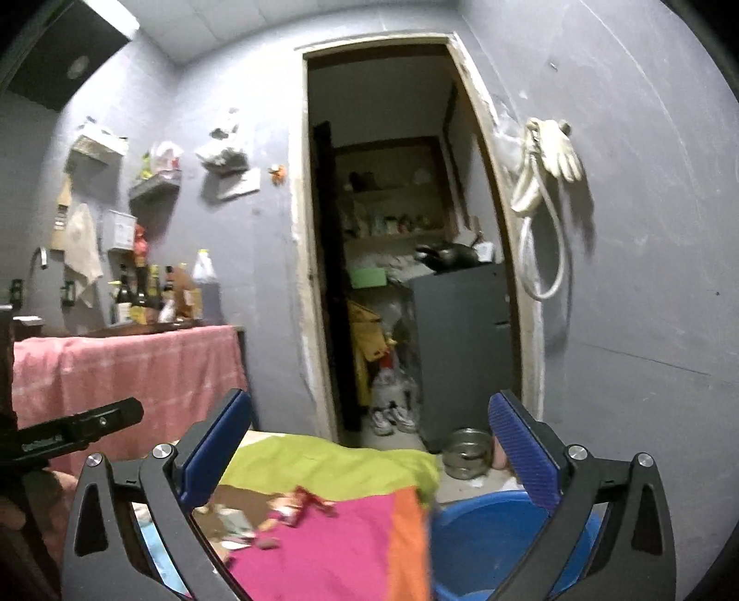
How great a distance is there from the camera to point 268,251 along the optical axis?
34.41 inches

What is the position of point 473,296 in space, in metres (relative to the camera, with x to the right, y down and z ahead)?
(0.464, -0.052, 1.179)

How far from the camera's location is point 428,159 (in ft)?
6.790

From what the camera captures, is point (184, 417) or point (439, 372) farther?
point (439, 372)

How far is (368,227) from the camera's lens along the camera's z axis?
211.5 cm

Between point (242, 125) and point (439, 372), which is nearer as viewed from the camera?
point (242, 125)

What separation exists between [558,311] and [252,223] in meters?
1.053

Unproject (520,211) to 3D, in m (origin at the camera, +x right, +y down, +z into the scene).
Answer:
(0.438, -0.275, 0.689)

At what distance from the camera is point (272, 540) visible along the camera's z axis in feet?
0.723

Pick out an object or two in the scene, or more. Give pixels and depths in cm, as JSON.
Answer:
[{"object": "blue tub", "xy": [490, 536], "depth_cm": 34.7}, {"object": "patchwork worktop", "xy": [333, 546], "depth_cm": 22.0}]

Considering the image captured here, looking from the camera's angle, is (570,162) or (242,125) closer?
(570,162)

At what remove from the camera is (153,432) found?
410 millimetres

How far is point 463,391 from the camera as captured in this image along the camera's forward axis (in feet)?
3.858

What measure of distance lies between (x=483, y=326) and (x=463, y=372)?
22.0 centimetres

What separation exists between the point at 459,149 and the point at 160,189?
1.788 m

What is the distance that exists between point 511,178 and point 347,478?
0.949m

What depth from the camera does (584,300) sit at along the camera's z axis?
64.1 centimetres

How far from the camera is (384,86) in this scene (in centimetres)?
137.7
